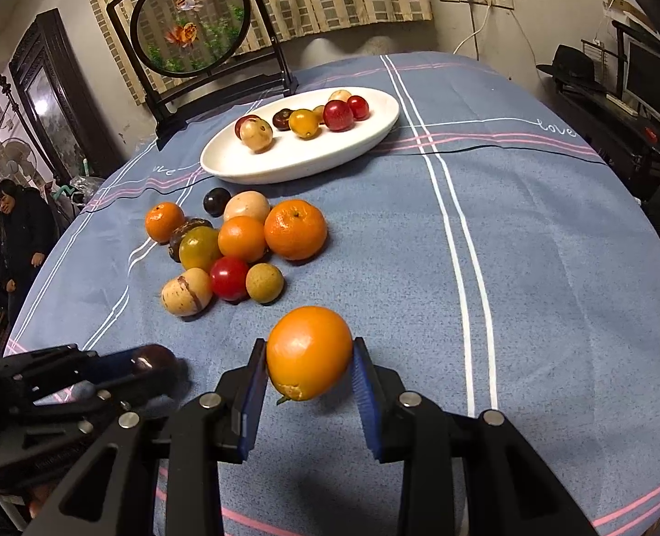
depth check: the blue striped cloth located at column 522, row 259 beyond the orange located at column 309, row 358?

Yes.

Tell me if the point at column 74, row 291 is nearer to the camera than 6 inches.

No.

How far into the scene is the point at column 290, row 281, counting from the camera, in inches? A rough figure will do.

Roughly 8 inches.

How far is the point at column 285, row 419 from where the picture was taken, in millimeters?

Roughly 135 millimeters.

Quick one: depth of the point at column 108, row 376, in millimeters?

Roughly 131 millimeters.

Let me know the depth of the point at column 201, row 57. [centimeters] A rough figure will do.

Roughly 47 centimeters.

